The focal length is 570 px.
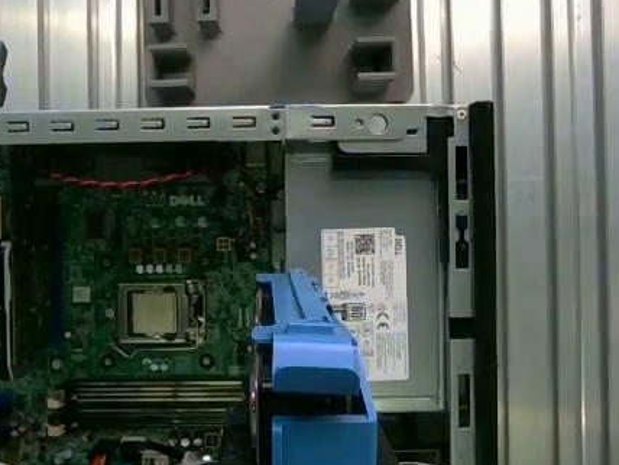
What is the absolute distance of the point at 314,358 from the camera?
0.358ft

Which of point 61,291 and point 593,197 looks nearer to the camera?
point 61,291

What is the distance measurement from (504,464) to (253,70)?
1.201 ft

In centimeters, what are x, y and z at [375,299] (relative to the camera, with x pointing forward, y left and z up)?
(29.4, -3.3, -3.3)

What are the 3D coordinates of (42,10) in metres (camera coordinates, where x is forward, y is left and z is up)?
(0.423, 0.209, 0.173)

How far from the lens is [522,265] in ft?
1.515

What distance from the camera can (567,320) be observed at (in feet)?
1.532

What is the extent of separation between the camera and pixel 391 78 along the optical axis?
1.337 feet

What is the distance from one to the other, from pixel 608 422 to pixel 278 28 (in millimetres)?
403

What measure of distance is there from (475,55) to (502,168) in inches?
3.58

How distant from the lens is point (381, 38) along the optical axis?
0.399m

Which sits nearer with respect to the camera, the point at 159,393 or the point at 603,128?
the point at 159,393

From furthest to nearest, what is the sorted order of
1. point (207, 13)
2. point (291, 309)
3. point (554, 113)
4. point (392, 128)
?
1. point (554, 113)
2. point (207, 13)
3. point (392, 128)
4. point (291, 309)

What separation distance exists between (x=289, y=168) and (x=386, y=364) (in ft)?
0.361

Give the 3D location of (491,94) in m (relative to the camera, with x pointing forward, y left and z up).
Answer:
(0.453, -0.141, 0.108)

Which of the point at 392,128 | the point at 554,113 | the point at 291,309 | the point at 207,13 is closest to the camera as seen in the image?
the point at 291,309

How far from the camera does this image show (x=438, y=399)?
298 mm

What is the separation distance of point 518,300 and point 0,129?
15.14 inches

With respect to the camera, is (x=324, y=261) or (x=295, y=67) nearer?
(x=324, y=261)

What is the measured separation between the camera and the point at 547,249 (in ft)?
1.517

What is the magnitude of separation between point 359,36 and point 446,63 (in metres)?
0.072

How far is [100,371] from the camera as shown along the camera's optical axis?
0.425m

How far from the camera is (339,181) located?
0.290 m
